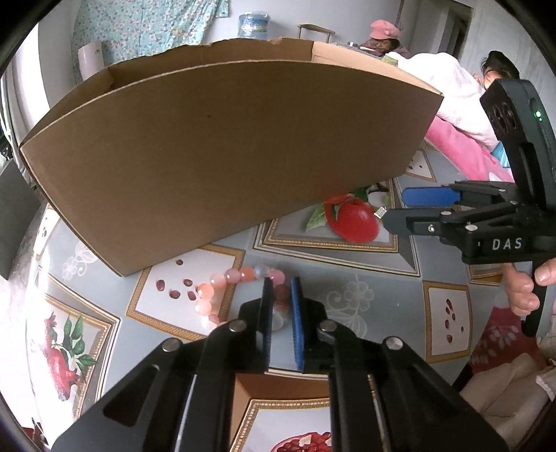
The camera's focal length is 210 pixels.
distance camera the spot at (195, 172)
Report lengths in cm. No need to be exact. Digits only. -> 9
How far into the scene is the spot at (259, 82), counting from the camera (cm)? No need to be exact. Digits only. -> 6
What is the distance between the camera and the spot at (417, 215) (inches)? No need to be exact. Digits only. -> 5
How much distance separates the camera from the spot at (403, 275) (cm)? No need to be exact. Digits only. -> 14
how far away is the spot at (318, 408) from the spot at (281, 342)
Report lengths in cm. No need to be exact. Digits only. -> 4
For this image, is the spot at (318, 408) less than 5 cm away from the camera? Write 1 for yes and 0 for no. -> 0
